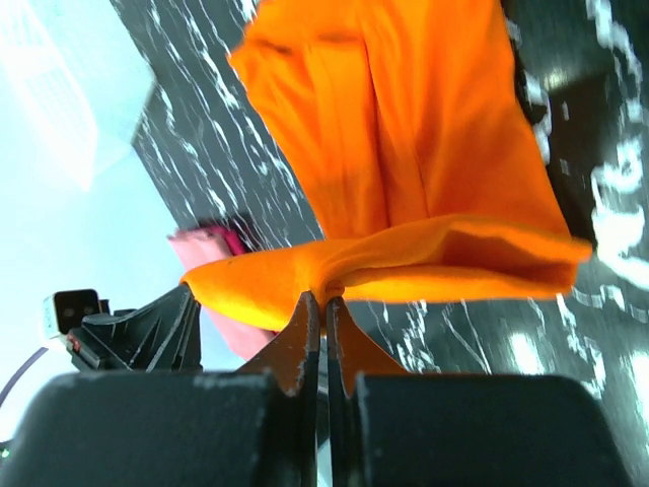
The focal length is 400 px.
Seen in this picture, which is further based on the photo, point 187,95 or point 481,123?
point 187,95

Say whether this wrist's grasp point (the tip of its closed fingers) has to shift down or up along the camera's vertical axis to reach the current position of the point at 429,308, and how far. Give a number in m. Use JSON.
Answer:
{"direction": "down", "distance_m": 0.034}

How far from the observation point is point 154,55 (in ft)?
1.584

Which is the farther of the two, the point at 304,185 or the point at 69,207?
the point at 69,207

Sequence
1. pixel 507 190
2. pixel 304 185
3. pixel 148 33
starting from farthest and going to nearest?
pixel 148 33
pixel 304 185
pixel 507 190

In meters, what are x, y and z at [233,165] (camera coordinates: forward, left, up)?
(0.476, 0.114, 0.098)

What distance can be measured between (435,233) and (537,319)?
14.7 cm

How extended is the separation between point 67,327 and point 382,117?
0.329 metres

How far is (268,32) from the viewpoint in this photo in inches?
12.21

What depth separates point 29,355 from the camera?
66.7cm

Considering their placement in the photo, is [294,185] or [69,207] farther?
[69,207]

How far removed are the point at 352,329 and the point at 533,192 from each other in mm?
167

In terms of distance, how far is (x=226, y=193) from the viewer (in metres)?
0.526

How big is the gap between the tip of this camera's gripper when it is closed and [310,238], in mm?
282

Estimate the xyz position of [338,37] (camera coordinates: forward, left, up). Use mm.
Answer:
(266, -6, 142)

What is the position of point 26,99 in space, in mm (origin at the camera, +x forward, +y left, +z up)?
(662, 509, 250)

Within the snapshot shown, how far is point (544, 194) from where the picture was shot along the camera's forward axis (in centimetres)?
21.7

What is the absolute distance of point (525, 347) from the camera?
0.289 meters

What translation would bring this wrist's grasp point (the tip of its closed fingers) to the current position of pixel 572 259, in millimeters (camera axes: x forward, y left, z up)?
(65, -135, 13)

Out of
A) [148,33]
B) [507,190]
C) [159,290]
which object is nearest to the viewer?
[507,190]

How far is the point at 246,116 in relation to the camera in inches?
15.85

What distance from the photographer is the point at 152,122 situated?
593 mm

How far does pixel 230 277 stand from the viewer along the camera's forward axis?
9.57 inches

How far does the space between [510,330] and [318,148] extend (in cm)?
20.6

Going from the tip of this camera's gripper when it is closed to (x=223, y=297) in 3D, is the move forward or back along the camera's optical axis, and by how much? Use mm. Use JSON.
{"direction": "forward", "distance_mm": 101}

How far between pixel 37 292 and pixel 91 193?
19.6cm
